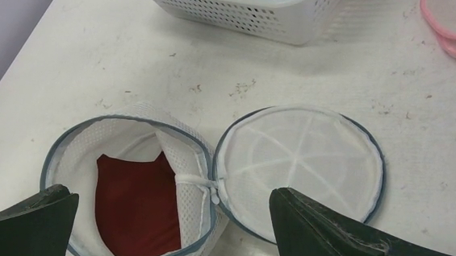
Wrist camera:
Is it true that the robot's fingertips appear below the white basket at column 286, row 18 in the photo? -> Yes.
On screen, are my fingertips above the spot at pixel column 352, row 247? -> Yes.
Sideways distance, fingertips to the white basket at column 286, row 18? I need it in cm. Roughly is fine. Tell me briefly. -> 12 centimeters right or so.
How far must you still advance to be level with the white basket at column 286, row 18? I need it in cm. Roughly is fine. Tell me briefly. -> Looks like 28 centimeters.
